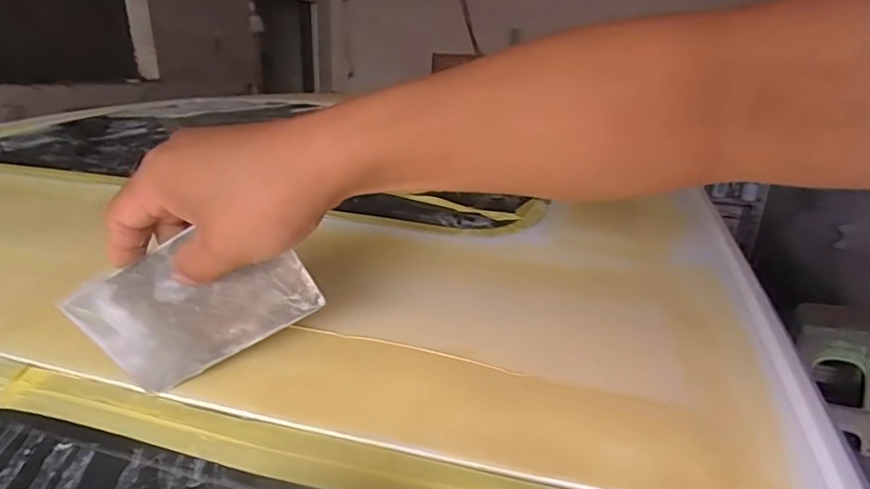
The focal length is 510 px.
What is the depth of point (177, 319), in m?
0.29
